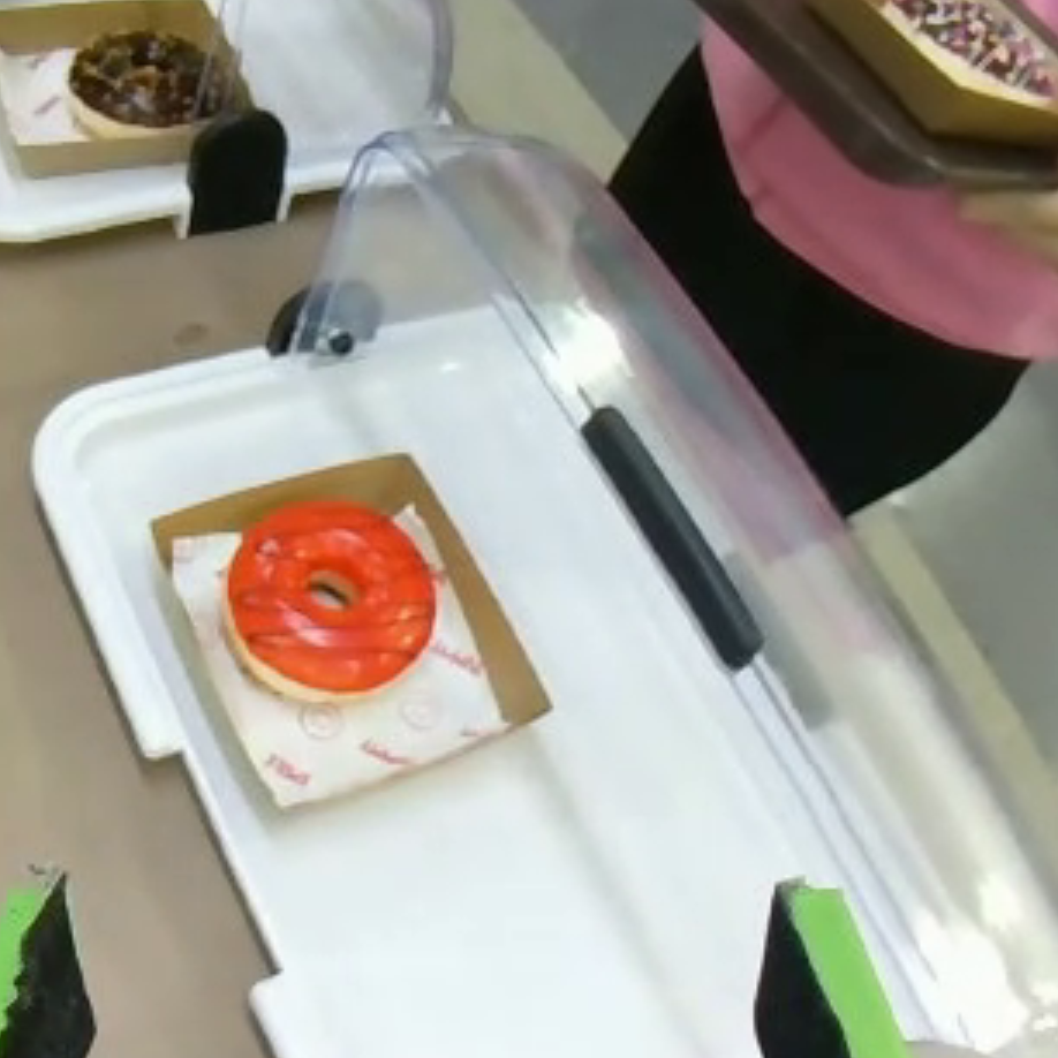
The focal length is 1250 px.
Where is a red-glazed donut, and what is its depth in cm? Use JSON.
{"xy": [330, 586], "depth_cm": 53.1}
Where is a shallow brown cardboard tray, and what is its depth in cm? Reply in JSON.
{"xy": [382, 482], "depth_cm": 57.2}
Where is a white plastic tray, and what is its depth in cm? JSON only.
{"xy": [513, 938], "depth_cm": 49.4}
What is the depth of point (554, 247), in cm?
45.9
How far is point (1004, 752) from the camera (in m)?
1.76
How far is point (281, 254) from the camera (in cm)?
67.0
